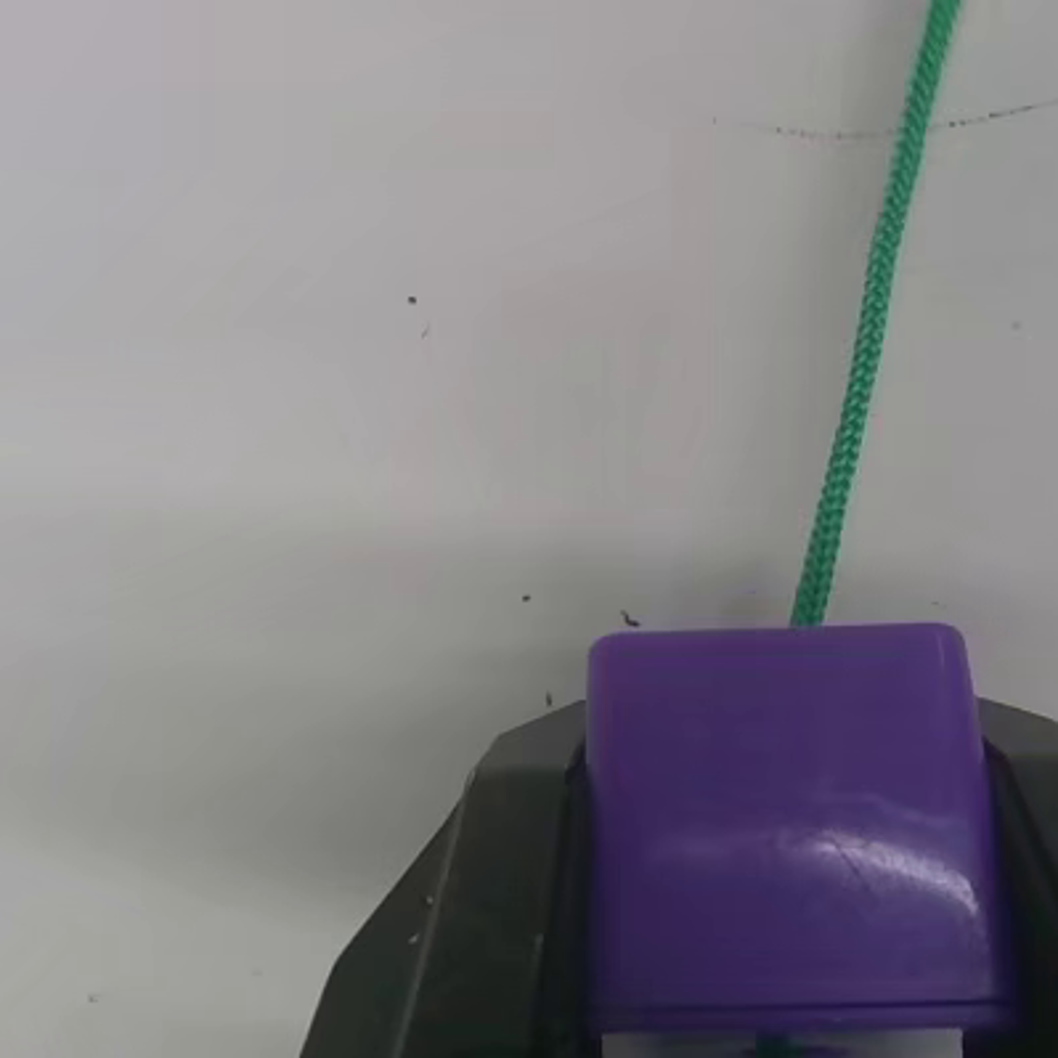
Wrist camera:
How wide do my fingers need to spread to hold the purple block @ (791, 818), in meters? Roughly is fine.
0.03 m
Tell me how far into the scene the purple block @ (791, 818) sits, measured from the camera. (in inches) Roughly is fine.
3 in
